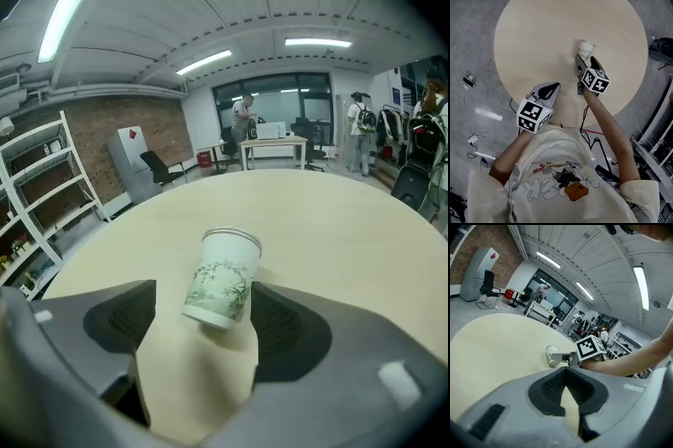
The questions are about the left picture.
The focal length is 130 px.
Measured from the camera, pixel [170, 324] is 13.3 centimeters away.
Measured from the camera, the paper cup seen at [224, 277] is 11.9 centimeters away.
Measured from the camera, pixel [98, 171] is 177.9 centimeters away.
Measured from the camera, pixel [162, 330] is 12.6 centimeters away.
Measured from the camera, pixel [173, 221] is 31.9 centimeters away.
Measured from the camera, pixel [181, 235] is 27.4 centimeters away.
